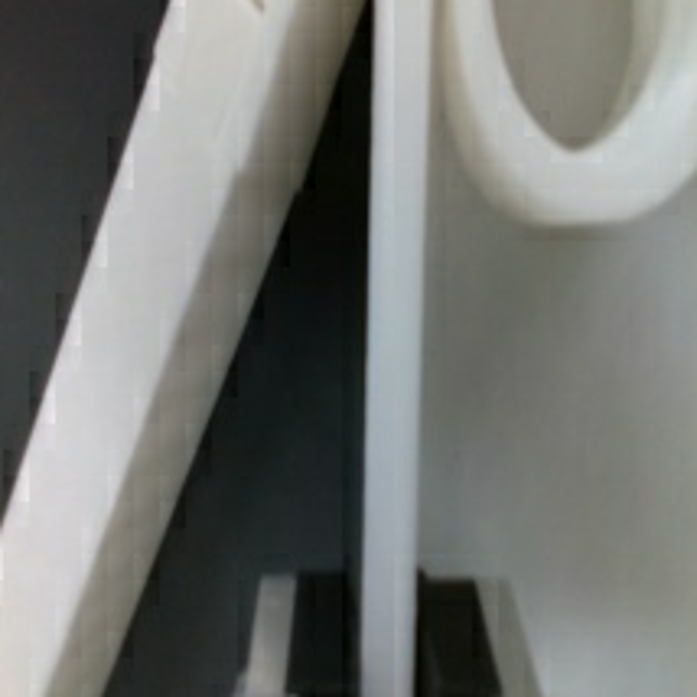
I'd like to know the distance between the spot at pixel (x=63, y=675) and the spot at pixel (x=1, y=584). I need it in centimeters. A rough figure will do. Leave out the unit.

2

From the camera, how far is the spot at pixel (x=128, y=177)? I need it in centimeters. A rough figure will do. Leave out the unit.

10

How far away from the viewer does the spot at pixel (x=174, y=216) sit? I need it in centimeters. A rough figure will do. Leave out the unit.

10

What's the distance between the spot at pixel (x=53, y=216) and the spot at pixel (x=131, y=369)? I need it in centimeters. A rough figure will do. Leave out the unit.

6

